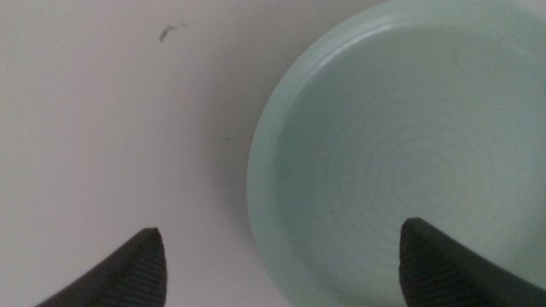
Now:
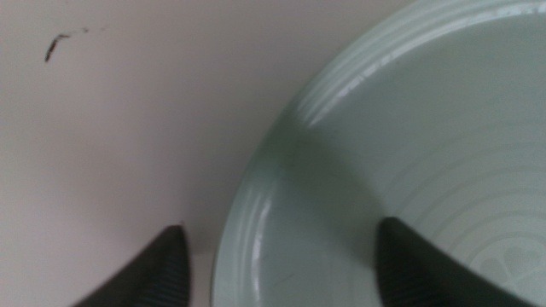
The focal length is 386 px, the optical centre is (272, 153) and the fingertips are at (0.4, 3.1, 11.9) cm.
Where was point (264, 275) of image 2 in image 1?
[274, 173]
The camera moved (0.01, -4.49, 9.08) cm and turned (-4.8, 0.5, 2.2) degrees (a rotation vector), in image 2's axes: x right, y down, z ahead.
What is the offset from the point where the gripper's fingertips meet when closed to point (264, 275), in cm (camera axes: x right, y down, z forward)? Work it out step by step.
In image 1: (274, 173)
Lens distortion: small
Corrected for the turn = (274, 173) rotated by (4.8, -0.5, -2.2) degrees = (271, 141)
Disparity in y = 141 - 275 = -134 px
Pixels from centre = 141 - 153 = -12 px
Depth = (focal length * move down - pixels from centre * move ahead) / disparity = (386 * (-4.49) - (-12) * 9.08) / (-134) = (-1733.14 - (-108.96)) / (-134) = -1624.18 / (-134) = 12.1 cm
Right of the camera = (x - centre x) * depth / focal length = (264 - 272) * 12.1 / 386 = -0.3 cm
Down from the camera = (y - centre y) * depth / focal length = (275 - 153) * 12.1 / 386 = 3.8 cm
Offset = (right, down, depth) - fingertips = (-0.3, 3.8, 12.1) - (0.4, 3.1, 11.9) = (-0.7, 0.7, 0.2) cm
If I closed now, would that point be between the fingertips? yes
